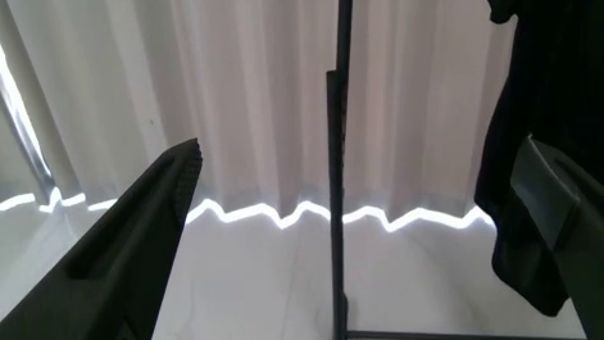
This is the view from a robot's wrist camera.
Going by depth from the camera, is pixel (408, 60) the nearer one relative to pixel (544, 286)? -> Nope.
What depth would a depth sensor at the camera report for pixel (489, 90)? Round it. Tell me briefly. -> Roughly 1.3 m from the viewpoint.
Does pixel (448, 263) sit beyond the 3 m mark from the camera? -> Nope.
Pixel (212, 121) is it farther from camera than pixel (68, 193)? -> Nope.
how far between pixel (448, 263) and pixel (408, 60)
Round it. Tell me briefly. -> Looks like 0.6 m.
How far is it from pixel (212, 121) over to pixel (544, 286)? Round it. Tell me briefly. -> Approximately 1.1 m.
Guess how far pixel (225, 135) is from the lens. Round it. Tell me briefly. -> Around 1.4 m.
